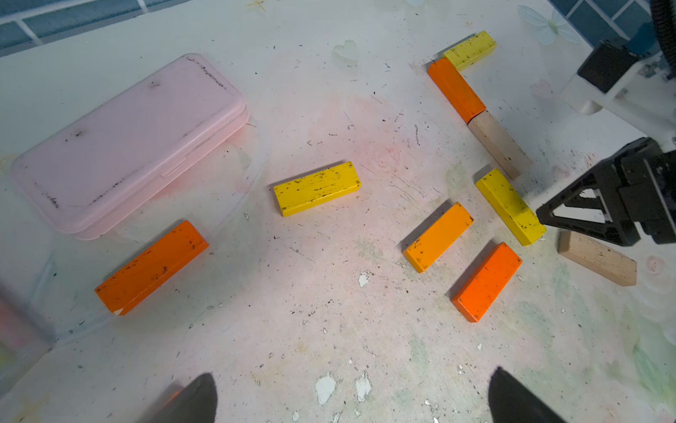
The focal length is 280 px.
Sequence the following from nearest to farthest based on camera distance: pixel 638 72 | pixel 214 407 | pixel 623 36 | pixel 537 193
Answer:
pixel 214 407
pixel 638 72
pixel 537 193
pixel 623 36

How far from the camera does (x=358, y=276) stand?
11.15 inches

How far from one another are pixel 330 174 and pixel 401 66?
191mm

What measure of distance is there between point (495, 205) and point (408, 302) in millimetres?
153

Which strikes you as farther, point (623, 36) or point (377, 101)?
point (623, 36)

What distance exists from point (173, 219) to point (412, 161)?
264 mm

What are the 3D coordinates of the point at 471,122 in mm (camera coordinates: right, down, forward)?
(171, -105, 346)

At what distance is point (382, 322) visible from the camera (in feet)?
0.893

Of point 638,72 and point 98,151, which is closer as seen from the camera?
point 638,72

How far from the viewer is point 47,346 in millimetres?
236

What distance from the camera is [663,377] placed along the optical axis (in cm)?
28.8

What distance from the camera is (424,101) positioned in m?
0.362

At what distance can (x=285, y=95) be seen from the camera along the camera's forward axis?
1.116 feet

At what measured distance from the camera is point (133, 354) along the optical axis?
24.4cm

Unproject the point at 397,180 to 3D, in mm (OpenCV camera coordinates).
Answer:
(70, -33, 322)

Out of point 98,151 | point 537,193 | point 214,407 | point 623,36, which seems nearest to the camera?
point 214,407

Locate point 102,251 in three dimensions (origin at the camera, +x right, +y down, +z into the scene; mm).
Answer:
(-215, 35, 266)

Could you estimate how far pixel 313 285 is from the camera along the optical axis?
27.6 centimetres

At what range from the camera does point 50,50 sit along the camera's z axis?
32.5 centimetres

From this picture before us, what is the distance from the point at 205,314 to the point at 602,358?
16.46 inches

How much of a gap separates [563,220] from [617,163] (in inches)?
2.53

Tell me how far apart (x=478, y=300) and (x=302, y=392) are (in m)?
0.190

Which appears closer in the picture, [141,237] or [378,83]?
[141,237]
